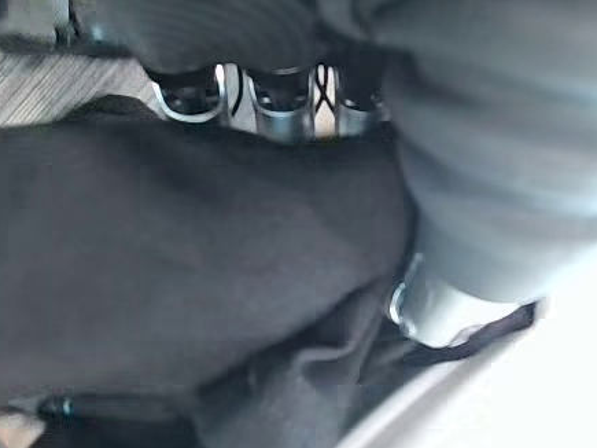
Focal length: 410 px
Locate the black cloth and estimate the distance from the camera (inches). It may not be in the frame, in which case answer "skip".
(x=151, y=259), 3.1 in
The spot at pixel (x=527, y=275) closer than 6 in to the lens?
yes
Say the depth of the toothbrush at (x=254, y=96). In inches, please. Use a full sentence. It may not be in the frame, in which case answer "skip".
skip
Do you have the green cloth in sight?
no
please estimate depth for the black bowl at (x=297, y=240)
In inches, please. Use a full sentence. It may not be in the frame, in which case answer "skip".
skip
